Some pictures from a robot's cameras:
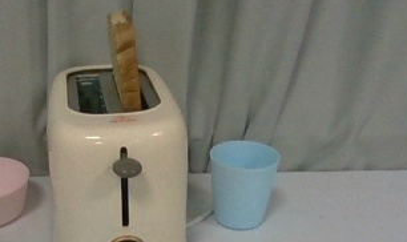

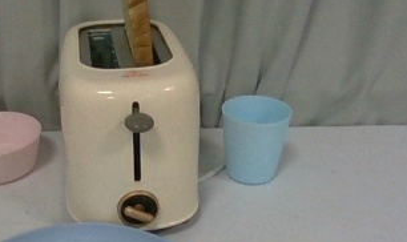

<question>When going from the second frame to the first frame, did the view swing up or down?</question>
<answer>up</answer>
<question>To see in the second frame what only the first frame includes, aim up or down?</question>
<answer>up</answer>
